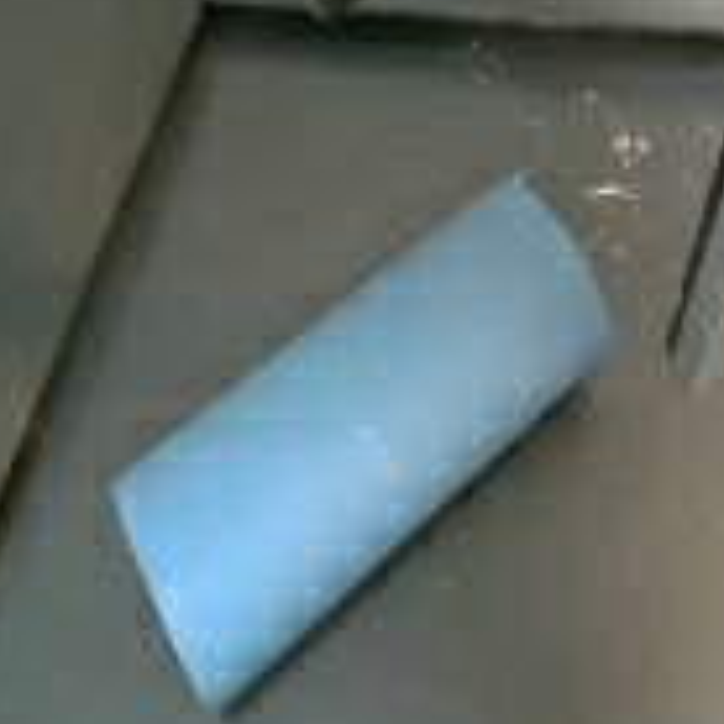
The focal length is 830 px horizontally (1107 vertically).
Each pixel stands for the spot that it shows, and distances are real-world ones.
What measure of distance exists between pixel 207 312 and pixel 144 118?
0.172 feet

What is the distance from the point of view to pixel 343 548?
0.16m

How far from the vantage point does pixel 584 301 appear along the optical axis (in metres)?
0.17

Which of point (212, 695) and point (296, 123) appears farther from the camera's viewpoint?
point (296, 123)

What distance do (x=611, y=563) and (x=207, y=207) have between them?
0.431 ft

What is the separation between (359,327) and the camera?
0.562 ft

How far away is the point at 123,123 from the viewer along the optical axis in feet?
0.77

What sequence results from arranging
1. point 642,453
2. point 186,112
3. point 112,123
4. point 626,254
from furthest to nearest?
point 186,112, point 112,123, point 626,254, point 642,453

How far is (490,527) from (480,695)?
0.090 ft

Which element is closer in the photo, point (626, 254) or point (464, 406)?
point (464, 406)

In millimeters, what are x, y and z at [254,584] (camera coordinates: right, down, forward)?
(-19, 30, 154)

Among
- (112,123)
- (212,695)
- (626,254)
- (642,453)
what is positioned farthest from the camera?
(112,123)

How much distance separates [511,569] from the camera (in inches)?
6.84

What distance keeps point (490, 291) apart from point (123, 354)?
0.10 meters

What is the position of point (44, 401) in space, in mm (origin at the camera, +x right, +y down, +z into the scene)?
(-77, 7, 211)

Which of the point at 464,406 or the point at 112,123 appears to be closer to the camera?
the point at 464,406

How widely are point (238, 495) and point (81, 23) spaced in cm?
12.6

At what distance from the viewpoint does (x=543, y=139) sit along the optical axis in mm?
228

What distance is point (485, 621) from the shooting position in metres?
0.17

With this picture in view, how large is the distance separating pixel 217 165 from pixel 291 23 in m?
0.05

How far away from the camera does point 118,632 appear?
7.13 inches

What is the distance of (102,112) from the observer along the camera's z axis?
0.23m

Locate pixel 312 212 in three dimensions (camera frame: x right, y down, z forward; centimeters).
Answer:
(-1.3, -3.1, 22.7)
